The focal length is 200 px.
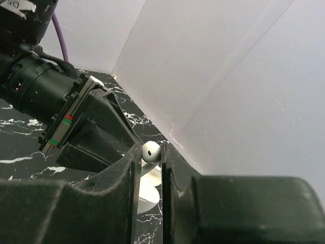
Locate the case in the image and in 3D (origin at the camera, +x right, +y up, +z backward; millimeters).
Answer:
(148, 192), at (-13, -61, -178)

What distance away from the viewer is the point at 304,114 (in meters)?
0.461

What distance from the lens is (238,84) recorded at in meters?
0.550

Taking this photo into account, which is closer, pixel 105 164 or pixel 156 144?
pixel 156 144

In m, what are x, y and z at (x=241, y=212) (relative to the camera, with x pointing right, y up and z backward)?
(0.012, -0.013, -0.030)

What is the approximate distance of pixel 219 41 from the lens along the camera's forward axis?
57.5cm

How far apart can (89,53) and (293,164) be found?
71.6cm

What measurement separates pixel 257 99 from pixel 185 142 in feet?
0.810

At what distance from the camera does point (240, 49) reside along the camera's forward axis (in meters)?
0.543

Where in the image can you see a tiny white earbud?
[150, 150]

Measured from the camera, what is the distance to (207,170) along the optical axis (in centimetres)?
60.4

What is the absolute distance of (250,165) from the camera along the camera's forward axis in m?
0.535

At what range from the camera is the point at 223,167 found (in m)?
0.577

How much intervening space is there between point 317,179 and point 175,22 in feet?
1.927

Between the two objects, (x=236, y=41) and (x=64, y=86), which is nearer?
(x=64, y=86)

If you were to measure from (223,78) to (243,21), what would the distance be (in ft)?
0.510

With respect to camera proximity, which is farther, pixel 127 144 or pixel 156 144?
pixel 127 144

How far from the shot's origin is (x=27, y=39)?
18.0 cm

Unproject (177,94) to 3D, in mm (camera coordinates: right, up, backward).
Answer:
(48, 98, -660)
